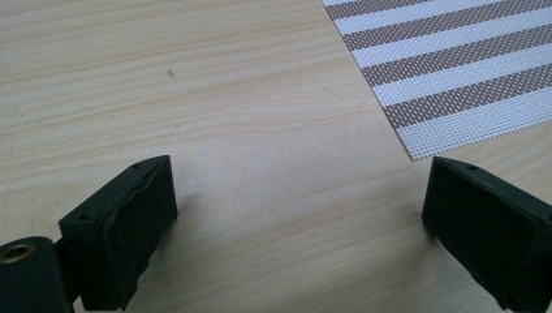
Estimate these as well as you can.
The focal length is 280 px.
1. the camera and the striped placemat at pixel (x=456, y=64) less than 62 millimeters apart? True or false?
false
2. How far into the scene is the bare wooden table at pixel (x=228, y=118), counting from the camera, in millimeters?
about 117 millimeters
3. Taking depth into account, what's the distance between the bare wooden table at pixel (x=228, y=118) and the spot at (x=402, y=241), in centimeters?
about 8.0 centimeters
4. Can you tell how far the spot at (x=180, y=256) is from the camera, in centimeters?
about 9.2 centimeters
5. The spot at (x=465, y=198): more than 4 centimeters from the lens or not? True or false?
true
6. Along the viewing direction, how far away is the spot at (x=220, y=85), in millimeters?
about 125 millimeters
